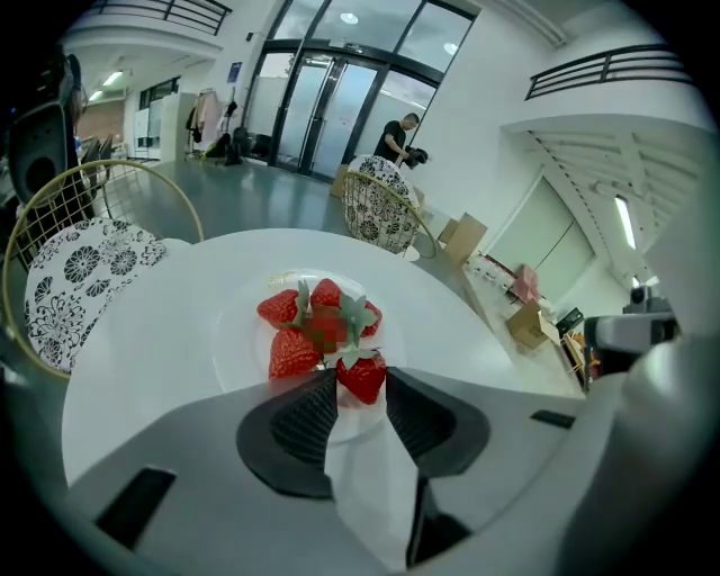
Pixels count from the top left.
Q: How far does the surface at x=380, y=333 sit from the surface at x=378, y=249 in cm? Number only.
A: 18.0
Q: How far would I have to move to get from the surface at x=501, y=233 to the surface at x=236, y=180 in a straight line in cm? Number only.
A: 499.4
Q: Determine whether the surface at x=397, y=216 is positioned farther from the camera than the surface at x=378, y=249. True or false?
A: True.
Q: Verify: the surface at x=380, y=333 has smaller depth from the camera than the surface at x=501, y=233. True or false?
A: True.
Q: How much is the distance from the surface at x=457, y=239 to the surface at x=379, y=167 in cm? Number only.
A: 313.6
